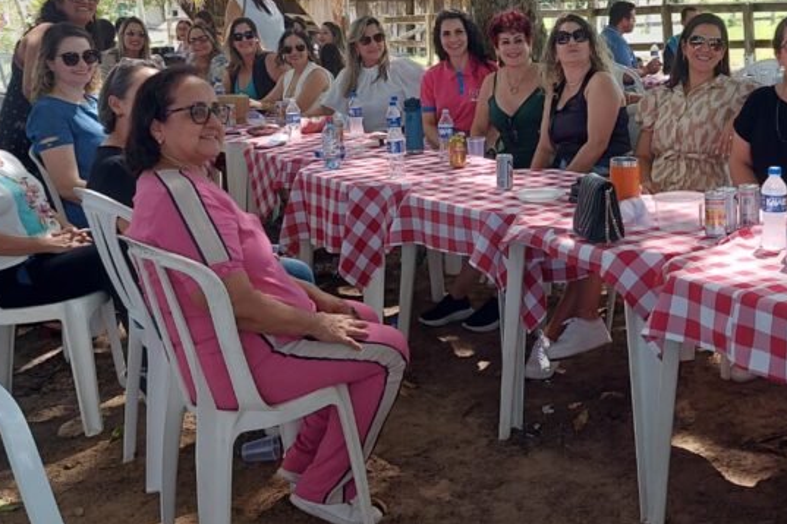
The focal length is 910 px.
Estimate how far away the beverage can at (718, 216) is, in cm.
283.4
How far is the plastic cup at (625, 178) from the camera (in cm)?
309.4
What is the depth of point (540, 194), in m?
3.525
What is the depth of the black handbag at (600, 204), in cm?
284.0
